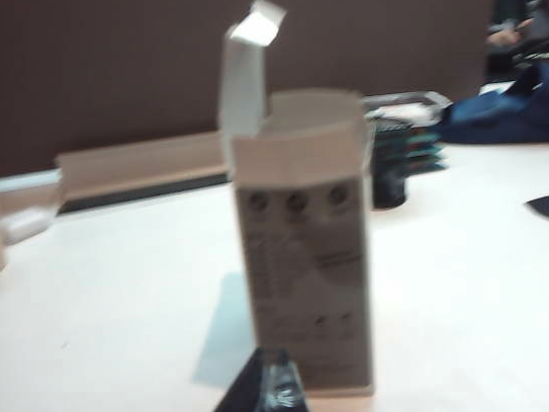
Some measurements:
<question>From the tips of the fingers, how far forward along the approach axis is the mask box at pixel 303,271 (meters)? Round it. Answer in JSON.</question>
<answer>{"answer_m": 0.15}</answer>
